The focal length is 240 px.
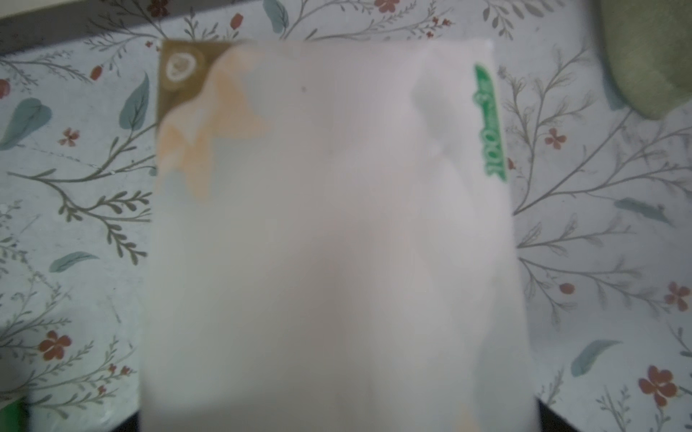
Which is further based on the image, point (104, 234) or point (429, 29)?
point (429, 29)

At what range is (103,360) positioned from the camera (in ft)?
0.402

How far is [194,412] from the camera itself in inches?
2.10

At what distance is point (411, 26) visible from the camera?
0.151 meters

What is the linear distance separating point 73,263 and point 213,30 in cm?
14.5

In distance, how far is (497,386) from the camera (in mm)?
63

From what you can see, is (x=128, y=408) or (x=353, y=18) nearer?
(x=128, y=408)

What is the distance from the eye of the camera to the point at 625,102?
0.148m

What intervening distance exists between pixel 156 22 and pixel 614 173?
287 mm

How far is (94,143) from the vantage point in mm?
136

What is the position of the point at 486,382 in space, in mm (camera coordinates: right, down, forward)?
(37, 41, 62)

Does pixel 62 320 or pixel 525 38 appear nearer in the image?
pixel 62 320

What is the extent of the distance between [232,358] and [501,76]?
0.189m

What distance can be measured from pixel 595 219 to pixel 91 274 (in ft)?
0.919

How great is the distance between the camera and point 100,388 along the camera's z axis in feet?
0.397

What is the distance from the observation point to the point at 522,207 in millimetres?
139

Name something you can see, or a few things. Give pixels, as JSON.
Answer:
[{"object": "white tissue pack", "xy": [329, 224]}]

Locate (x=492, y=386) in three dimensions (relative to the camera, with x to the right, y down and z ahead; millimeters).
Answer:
(38, 42, 62)
